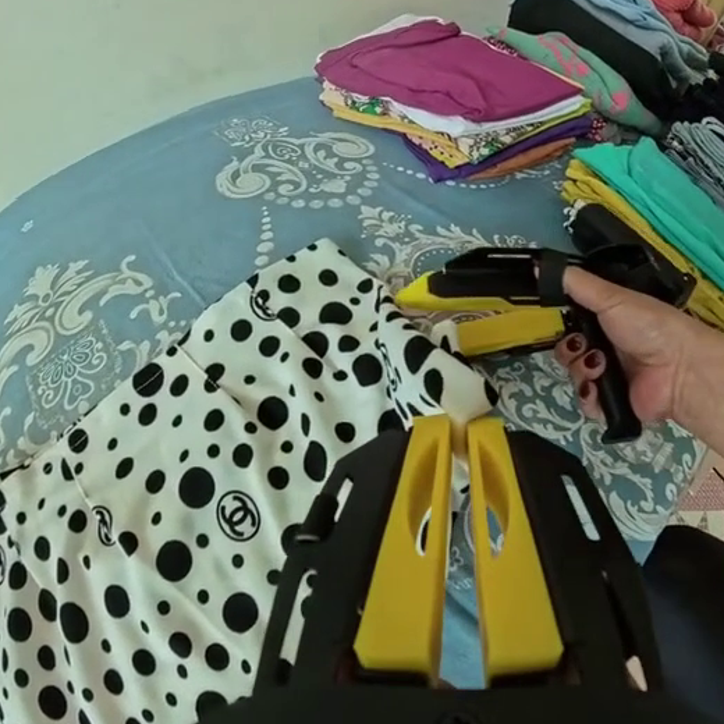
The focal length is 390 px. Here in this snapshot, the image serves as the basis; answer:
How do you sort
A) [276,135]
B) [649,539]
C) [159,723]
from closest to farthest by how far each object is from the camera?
1. [159,723]
2. [649,539]
3. [276,135]

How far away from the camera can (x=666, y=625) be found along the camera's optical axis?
0.320m

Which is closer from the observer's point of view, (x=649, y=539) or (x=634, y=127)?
(x=649, y=539)

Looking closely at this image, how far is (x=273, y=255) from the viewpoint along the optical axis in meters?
0.681

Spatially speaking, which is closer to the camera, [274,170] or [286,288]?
[286,288]

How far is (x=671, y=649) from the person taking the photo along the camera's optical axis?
29.8 cm

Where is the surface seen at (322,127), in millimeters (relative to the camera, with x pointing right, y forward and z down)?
(-129, 953, -608)

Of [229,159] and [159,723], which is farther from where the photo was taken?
[229,159]

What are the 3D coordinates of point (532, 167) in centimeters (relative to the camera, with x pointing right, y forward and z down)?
(40.8, 90.2, -52.3)

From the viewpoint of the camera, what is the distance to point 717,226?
0.596 meters

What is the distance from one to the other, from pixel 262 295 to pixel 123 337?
25.1cm

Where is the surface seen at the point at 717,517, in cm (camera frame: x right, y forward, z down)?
(156.6, 115.7, 64.5)

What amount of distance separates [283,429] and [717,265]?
774 millimetres

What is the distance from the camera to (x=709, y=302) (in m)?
0.521

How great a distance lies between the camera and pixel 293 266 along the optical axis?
593 millimetres

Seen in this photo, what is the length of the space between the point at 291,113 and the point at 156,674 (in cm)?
121.6

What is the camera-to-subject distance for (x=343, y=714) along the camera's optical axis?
1.69 inches

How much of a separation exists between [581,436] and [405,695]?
0.538 meters

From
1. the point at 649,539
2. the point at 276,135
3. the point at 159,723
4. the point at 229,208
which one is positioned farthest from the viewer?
the point at 276,135

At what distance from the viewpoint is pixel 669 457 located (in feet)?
1.511

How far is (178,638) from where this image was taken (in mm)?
347

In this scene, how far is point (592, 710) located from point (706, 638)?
538 millimetres

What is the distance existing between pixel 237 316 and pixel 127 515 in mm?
292
